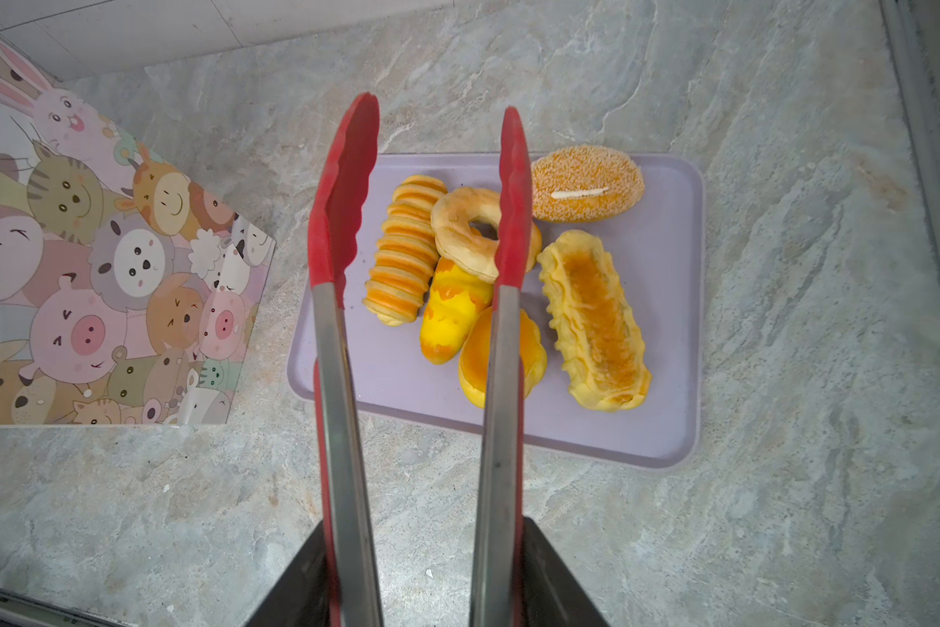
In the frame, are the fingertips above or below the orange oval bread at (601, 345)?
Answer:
The fingertips appear below the orange oval bread at (601, 345) in the frame.
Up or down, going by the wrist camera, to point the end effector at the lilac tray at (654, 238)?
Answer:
I'd say up.
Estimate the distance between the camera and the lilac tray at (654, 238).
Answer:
The lilac tray at (654, 238) sits about 32.5 cm away.
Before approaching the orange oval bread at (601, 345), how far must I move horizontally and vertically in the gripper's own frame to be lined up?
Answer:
To center the orange oval bread at (601, 345) on the tool axis, the gripper moves 14.2 cm right and 4.2 cm down.
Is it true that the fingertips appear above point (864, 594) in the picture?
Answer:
Yes.
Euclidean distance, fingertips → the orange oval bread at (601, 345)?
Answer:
It's 23.3 cm.
